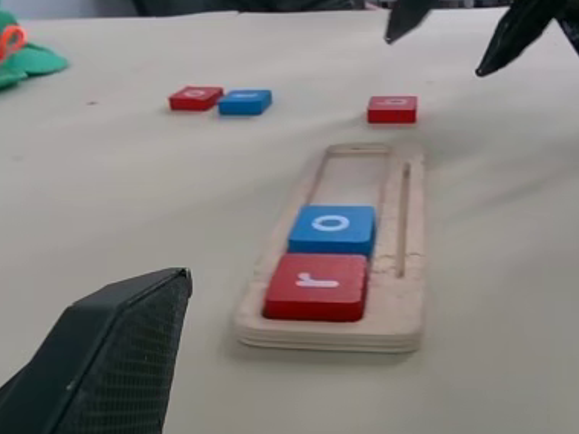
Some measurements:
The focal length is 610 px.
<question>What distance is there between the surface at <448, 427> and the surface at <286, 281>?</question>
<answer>About 7.0 cm.</answer>
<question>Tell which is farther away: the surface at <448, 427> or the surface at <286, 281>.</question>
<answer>The surface at <286, 281>.</answer>
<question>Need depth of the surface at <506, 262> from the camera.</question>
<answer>About 21.0 cm.</answer>
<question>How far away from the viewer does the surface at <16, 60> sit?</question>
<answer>About 54.5 cm.</answer>
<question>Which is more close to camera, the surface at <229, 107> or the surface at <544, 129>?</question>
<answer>The surface at <544, 129>.</answer>
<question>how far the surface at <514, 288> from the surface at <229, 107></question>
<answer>About 25.3 cm.</answer>
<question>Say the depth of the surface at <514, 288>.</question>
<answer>About 19.5 cm.</answer>
